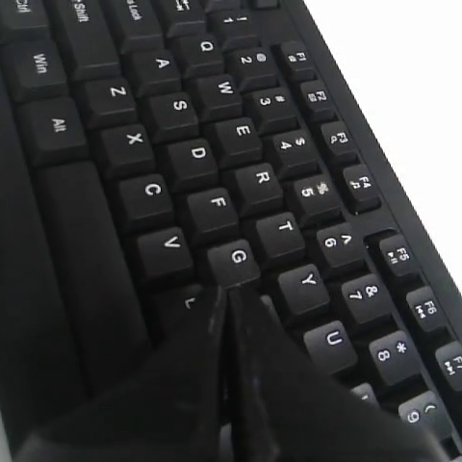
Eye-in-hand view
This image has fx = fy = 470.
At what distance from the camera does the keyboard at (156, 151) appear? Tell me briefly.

Estimated at 15.6 cm.

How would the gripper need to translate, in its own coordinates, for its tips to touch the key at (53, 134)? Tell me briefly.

5.3 cm to the left, 4.5 cm up and 4.6 cm forward.

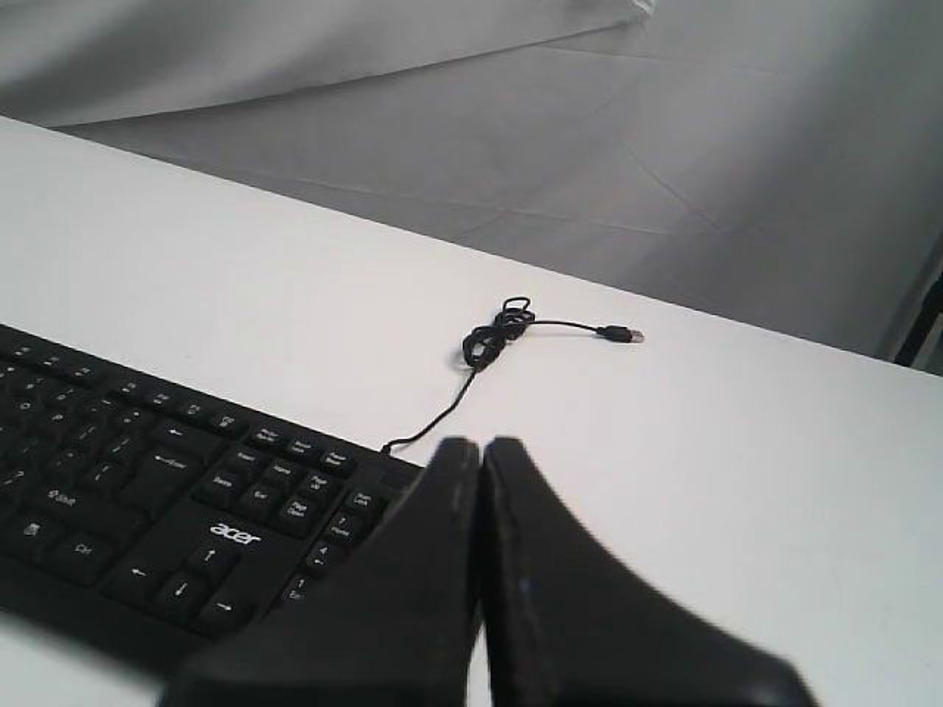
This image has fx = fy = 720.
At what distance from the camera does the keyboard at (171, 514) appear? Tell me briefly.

Estimated at 32.4 cm.

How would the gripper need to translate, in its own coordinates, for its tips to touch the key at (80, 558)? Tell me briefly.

15.6 cm to the left, 11.6 cm down and 14.3 cm forward.

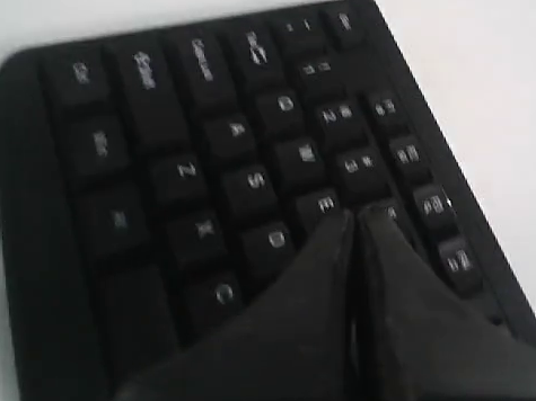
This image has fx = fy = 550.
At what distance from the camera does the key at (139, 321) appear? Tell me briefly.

Estimated at 14.9 cm.

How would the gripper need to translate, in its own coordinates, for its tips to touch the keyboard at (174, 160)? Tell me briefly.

5.4 cm to the left, 0.3 cm up and 5.6 cm forward.

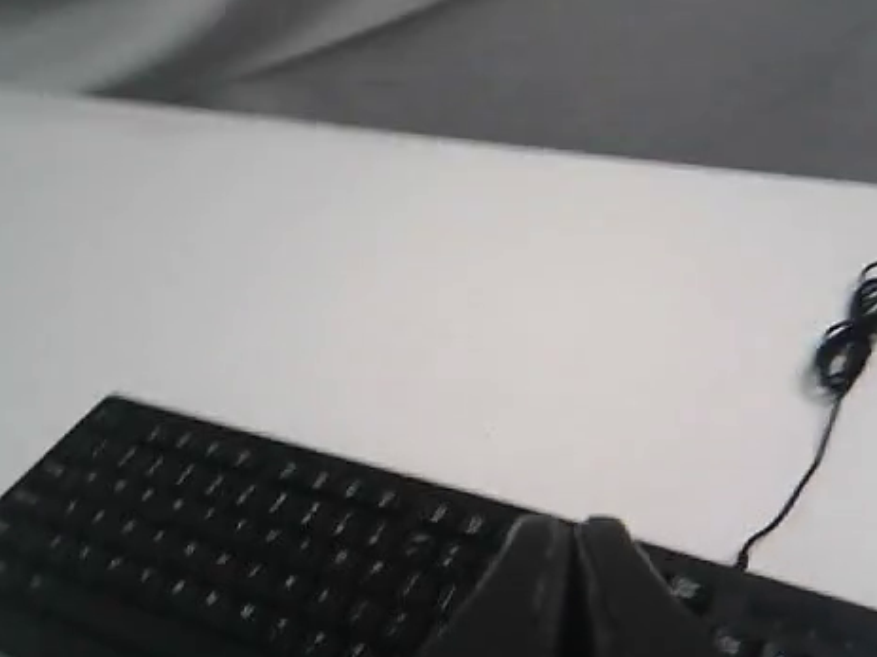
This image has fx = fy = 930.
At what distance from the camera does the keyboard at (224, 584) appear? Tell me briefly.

Estimated at 41.2 cm.

